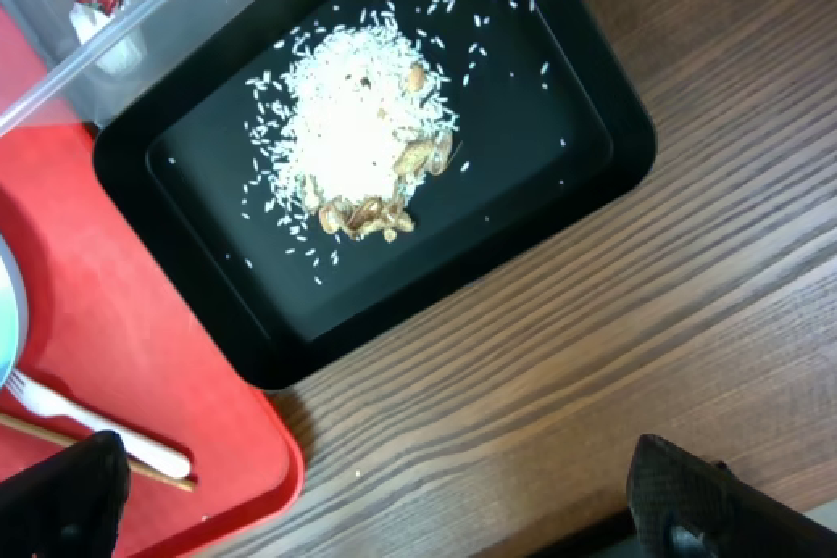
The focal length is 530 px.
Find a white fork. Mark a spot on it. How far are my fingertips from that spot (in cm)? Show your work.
Where the fingertips would meet: at (376, 458), depth: about 9.5 cm
White fork: at (47, 403), depth: about 38.9 cm
Ahead = object depth - fingertip depth = 38.9 - 9.5 = 29.4 cm
Right of the fingertips: about -24.7 cm
Down from the fingertips: about 6.8 cm
Straight-line distance = sqrt(ahead^2 + right^2 + down^2) = sqrt(29.4^2 + (-24.7)^2 + 6.8^2) = 39.0 cm
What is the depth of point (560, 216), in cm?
29.8
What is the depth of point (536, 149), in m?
0.30
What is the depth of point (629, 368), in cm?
32.8
